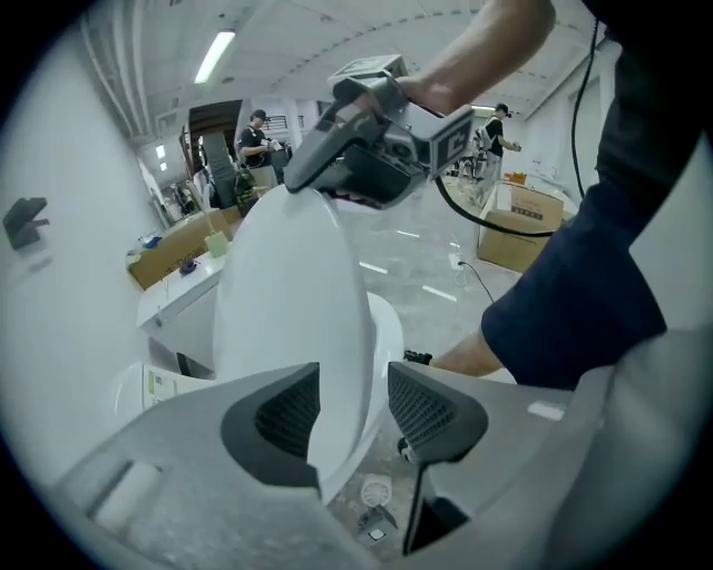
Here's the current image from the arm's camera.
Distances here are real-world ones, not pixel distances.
Please determine how far apart the spot at pixel (413,350) and the spot at pixel (379,300) are. Round it. Tell me briefly.
About 49 centimetres apart.
Please tell me the depth of the spot at pixel (388,330) as seen from the camera. Round it. Answer in a sentence.
That's 44 centimetres.
Need depth of the spot at pixel (452,375) from the camera. Round it. Answer in a sentence.
It's 8 centimetres away.
Given the spot at pixel (379,300) and the spot at pixel (413,350), return the one closer to the camera. Tell me briefly.
Should be the spot at pixel (379,300).
The spot at pixel (397,295) closer than 90 centimetres to the lens? Return a boolean.
false
If you measured straight from the spot at pixel (452,375) to the spot at pixel (388,330) with a ruler, what would you get? Round it. Tell me briefly.
approx 37 centimetres
Between the spot at pixel (322,145) and the spot at pixel (370,176), which is nearer the lens? Answer in a sentence.
The spot at pixel (322,145) sits closer.
What is the true 3D distance from the spot at pixel (322,145) to the spot at pixel (370,176)? Round it. Answer in a sentence.
That's roughly 6 centimetres.
